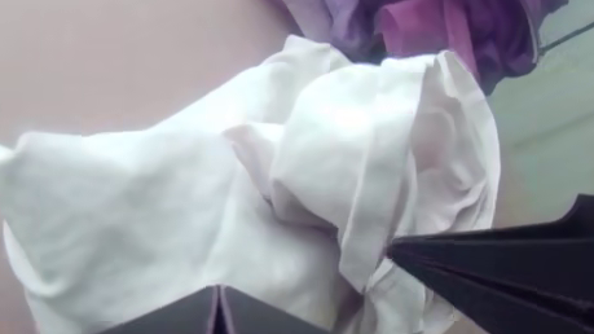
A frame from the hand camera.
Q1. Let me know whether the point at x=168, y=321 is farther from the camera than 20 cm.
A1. No.

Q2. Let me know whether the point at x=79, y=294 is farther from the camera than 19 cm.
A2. No.

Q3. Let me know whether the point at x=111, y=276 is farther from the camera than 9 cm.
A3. Yes.

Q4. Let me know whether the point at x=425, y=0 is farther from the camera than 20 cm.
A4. Yes.

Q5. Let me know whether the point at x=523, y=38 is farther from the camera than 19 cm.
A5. Yes.

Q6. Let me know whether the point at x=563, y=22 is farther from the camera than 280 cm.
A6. No.

